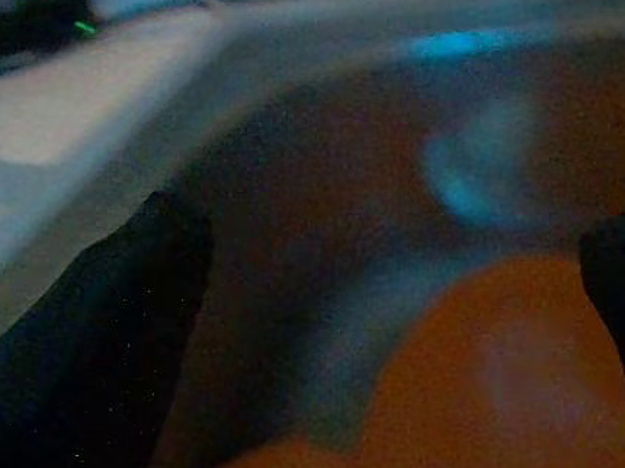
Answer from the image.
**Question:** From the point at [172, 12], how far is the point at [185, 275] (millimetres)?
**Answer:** 357 mm.

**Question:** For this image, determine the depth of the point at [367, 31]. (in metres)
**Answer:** 0.311 m.

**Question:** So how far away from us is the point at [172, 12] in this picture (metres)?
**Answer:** 0.399 m.

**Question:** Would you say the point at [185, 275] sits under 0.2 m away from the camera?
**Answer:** Yes.

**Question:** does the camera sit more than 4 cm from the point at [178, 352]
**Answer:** Yes.

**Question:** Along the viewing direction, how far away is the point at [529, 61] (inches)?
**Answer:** 10.8 in.

